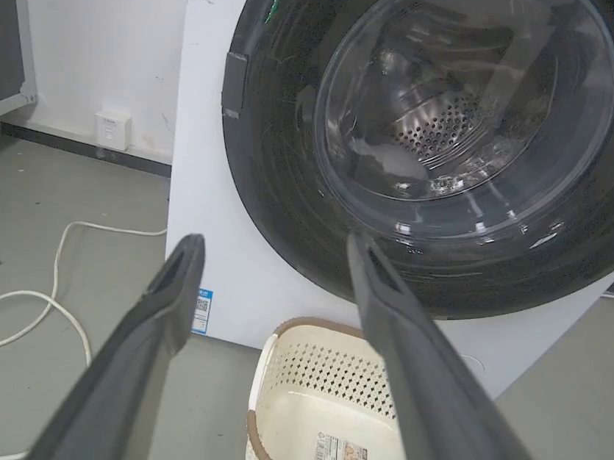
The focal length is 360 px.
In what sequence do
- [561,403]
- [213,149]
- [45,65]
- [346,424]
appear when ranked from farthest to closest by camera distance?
[45,65] > [561,403] > [346,424] > [213,149]

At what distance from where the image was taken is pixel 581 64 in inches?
14.60

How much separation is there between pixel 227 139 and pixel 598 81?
0.389m

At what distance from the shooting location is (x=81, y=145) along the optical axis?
1.064 m

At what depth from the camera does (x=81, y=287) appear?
0.683 metres

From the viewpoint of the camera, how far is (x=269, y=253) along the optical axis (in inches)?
20.50

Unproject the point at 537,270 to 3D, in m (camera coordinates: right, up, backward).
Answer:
(0.271, -0.047, -0.443)

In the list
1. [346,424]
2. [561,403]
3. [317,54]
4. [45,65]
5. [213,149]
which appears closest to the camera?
[317,54]

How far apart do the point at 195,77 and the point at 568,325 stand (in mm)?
619

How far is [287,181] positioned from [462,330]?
1.211 feet

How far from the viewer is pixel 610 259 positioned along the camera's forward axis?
420 mm

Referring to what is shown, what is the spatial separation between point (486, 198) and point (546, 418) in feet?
1.804

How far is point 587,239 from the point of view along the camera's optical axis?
418mm

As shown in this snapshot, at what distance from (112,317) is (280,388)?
335 mm

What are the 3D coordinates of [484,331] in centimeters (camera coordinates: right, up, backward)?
(27.1, -15.6, -57.2)

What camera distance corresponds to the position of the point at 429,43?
385 millimetres

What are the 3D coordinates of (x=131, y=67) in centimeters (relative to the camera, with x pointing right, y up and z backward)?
(-47.7, 44.3, -92.9)

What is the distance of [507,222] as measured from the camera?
45.5 cm

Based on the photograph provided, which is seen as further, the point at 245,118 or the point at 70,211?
the point at 70,211

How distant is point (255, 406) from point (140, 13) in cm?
93.8

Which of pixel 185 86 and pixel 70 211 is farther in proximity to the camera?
pixel 70 211

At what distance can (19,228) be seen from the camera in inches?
30.16

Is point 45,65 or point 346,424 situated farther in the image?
point 45,65
